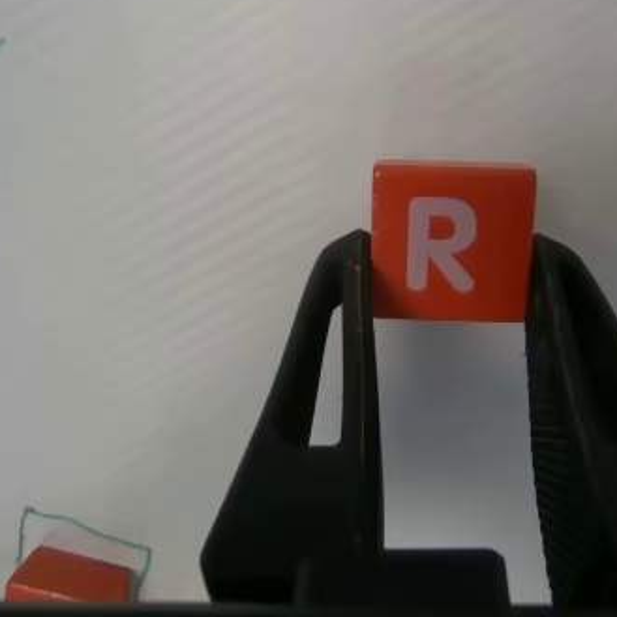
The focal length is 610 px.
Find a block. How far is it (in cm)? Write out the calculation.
Pixel: (454, 207)
Edges: (371, 239), (530, 244)
Apparent size = √((530 − 371)² + (244 − 239)²) = 159 px
Real size ≈ 3.0 cm
Distance from the camera = focal length × real size / apparent size = 610 × 3.0 / 159 = 11.5 cm
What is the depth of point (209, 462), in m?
0.172
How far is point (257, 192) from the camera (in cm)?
14.9
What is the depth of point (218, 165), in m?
0.148
